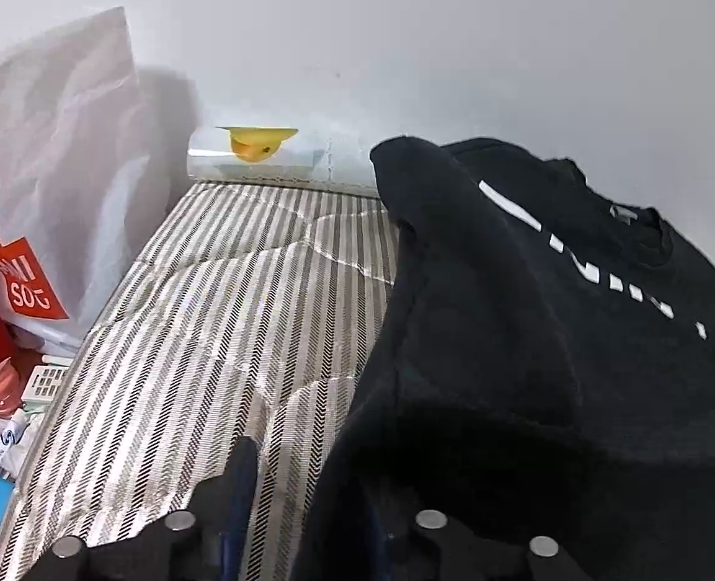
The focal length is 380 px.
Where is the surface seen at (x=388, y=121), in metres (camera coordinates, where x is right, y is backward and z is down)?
(0.032, -0.325, -0.154)

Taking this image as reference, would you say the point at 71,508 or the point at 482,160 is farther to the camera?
the point at 482,160

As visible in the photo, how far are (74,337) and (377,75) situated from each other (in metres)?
0.360

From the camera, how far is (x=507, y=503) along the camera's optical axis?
0.108 m

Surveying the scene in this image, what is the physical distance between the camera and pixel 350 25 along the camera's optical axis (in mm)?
273

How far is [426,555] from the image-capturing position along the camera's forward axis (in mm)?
65

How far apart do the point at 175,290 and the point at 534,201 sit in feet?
0.870

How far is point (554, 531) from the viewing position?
106 mm

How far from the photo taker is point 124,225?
272 mm

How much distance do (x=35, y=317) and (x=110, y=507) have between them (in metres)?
0.276

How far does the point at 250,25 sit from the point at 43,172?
20.7 cm

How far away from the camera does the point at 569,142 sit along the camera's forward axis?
1.097 ft

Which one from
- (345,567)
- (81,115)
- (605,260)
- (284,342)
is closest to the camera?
(345,567)

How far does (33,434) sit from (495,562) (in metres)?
0.377

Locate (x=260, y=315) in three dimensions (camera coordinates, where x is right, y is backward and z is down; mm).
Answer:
(-47, -183, 12)

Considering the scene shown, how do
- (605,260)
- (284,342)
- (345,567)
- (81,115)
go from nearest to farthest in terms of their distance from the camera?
(345,567), (284,342), (81,115), (605,260)

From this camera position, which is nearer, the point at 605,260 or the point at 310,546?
the point at 310,546

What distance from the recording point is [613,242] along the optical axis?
28.6cm

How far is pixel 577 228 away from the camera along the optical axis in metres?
0.281

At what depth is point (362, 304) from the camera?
0.659 ft

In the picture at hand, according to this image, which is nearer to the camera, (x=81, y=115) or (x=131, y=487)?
(x=131, y=487)

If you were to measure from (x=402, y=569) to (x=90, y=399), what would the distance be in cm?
13.8

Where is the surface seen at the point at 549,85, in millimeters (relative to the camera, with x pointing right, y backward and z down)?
(191, -302, -205)
